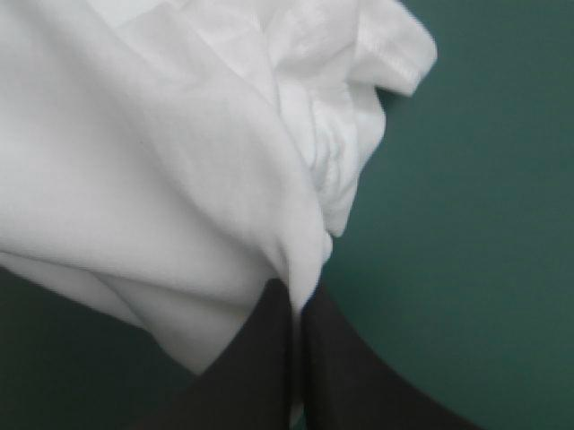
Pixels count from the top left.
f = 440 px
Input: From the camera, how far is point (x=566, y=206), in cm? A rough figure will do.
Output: Around 19 cm.
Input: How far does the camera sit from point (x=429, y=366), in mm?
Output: I'd estimate 184 mm.
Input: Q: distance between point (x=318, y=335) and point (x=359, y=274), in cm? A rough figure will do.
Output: It comes to 10 cm.
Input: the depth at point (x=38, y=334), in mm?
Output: I'd say 177 mm.
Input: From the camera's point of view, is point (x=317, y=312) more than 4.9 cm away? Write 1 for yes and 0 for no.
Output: 1
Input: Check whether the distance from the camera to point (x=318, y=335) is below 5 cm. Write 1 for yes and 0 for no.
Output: 0
